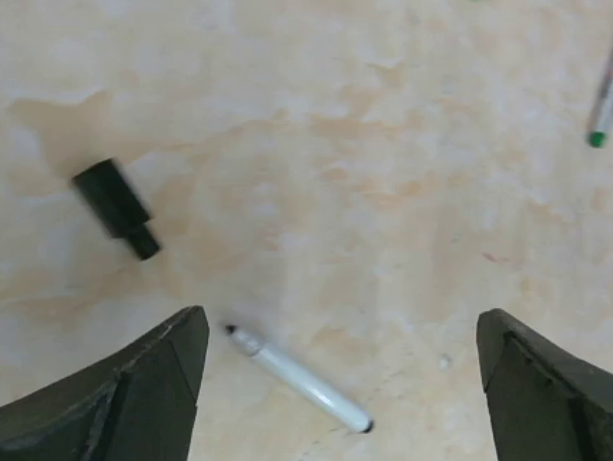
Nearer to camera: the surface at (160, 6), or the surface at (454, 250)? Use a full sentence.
Between the surface at (454, 250) and the surface at (160, 6), the nearer to the camera turns out to be the surface at (160, 6).
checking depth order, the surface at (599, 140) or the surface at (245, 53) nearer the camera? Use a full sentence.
For the surface at (599, 140) versus the surface at (245, 53), closer to the camera is the surface at (245, 53).
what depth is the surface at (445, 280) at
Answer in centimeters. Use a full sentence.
Looking through the camera, the surface at (445, 280) is about 28.7 centimeters away.
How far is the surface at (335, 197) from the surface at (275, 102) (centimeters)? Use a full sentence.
The straight-line distance between the surface at (335, 197) and the surface at (275, 102) is 4.8 centimeters.
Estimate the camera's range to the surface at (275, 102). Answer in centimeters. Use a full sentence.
The distance between the camera and the surface at (275, 102) comes out to 23.0 centimeters.
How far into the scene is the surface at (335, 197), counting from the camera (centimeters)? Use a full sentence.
From the lens, the surface at (335, 197) is about 24.5 centimeters away.
